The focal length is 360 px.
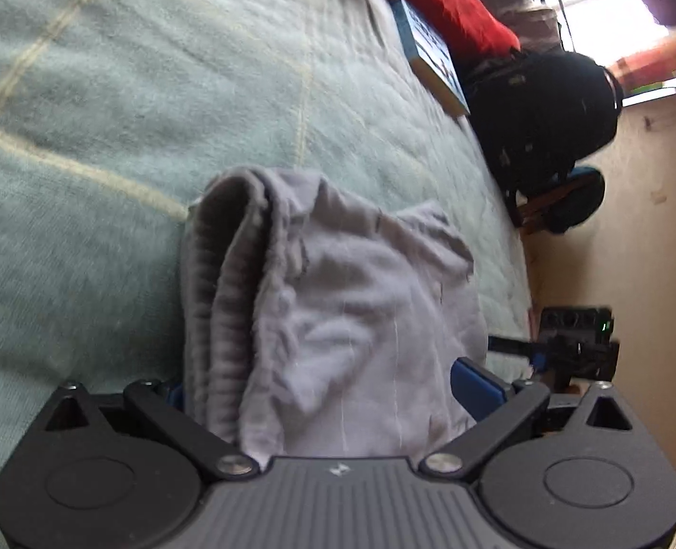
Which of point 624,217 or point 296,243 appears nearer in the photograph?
point 296,243

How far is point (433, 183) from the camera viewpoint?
378 mm

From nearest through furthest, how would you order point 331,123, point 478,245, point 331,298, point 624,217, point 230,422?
point 230,422, point 331,298, point 331,123, point 478,245, point 624,217

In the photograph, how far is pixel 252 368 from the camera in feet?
0.324

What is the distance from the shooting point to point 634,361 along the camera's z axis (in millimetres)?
1304

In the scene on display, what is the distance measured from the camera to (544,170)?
79.5cm

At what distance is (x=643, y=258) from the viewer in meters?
1.346

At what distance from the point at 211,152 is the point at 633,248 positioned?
2025 millimetres

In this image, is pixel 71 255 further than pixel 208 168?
No

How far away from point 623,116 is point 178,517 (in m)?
2.432

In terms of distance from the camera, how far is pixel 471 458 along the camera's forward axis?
0.060 m

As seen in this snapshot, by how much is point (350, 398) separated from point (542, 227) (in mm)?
1746

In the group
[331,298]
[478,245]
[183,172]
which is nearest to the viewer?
[183,172]

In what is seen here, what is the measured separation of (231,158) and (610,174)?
2118 millimetres

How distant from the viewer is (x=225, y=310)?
9.9 centimetres

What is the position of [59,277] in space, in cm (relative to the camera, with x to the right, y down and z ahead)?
(-8.8, 0.1, 8.8)

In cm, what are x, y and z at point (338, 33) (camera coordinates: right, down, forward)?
(0.0, -25.7, 31.8)

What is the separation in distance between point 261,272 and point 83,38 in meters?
0.137

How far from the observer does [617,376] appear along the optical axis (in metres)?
1.344

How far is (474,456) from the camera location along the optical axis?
0.197 ft

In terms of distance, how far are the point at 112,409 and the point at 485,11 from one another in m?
1.205

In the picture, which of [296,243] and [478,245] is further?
[478,245]

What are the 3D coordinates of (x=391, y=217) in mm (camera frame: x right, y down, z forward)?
(35, -37, 231)
